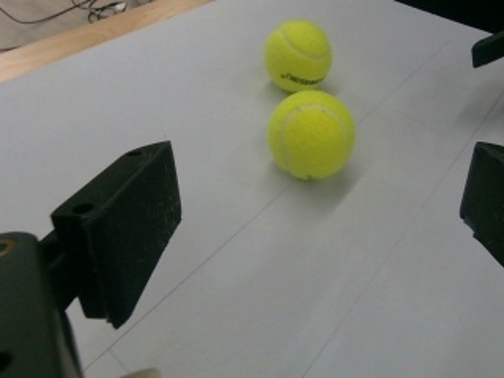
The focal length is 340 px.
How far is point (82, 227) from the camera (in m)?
0.063
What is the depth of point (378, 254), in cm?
23.4
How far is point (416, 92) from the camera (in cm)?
36.8
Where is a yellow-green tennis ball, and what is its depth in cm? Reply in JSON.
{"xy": [298, 49], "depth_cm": 30.2}
